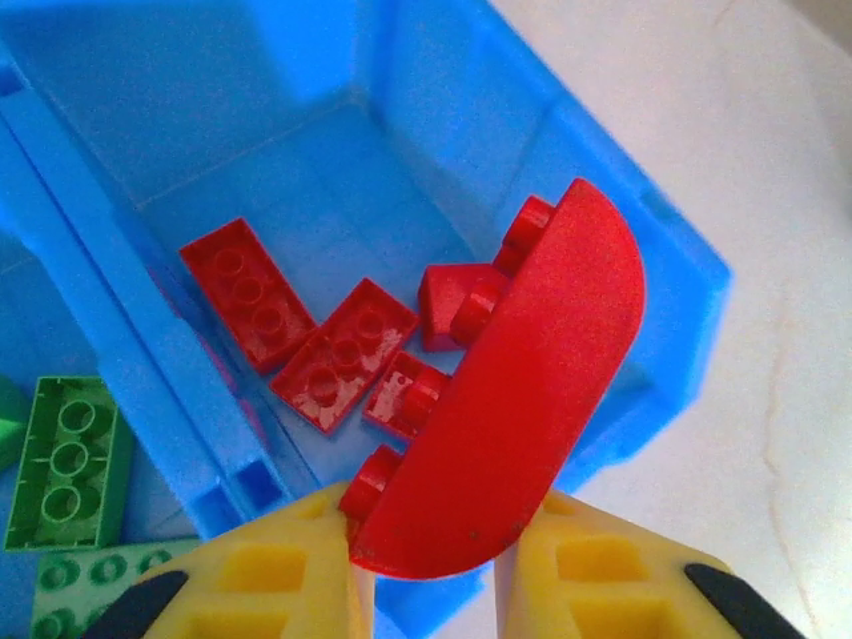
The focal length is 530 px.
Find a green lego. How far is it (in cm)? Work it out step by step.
Pixel: (77, 446)
Opposite edges: (59, 548), (94, 377)
Size in pixels = √((94 - 59)² + (548 - 377)²) = 175 px
True size ≈ 6.4 cm
Distance from the camera = focal length × true size / size in pixels = 530 × 6.4 / 175 = 19.4 cm
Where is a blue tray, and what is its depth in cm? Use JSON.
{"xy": [380, 133], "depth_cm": 27.8}
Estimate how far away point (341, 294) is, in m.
0.25
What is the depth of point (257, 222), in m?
0.26
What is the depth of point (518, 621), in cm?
6.5
